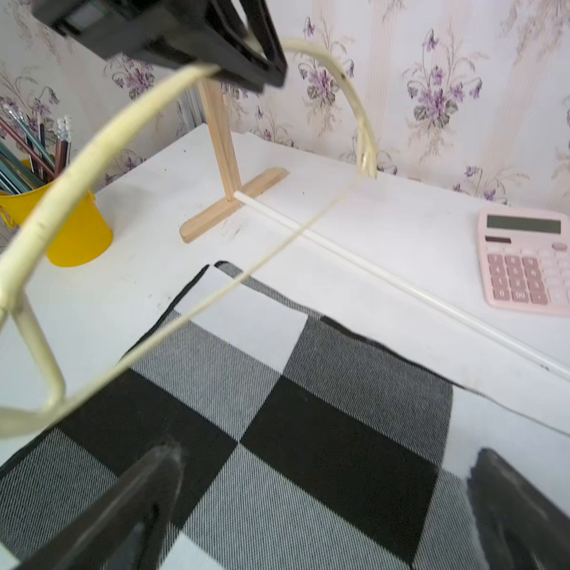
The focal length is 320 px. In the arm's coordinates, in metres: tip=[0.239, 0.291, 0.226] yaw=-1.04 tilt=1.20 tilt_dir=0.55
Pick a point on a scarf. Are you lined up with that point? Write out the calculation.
Scarf: at (301, 420)
Where the gripper would land if lowered straight down: (325, 546)
Error right in the picture ≈ -0.022 m
Error up in the picture ≈ 0.092 m
Picture right, in the arm's axes = (cos(yaw), sin(yaw)) = (cos(-1.04), sin(-1.04)) = (0.506, -0.862)
Picture up, in the arm's axes = (-sin(yaw), cos(yaw)) = (0.862, 0.506)
Move = error right * picture right + error up * picture up = -0.022 * (0.506, -0.862) + 0.092 * (0.862, 0.506) = (0.068, 0.066) m
Target = tip + move = (0.239, 0.291) + (0.068, 0.066) = (0.307, 0.357) m
Distance to move = sqrt(0.068^2 + 0.066^2) = 0.095 m
Lined up (within 0.02 m)? 0.095 >= 0.02, so no
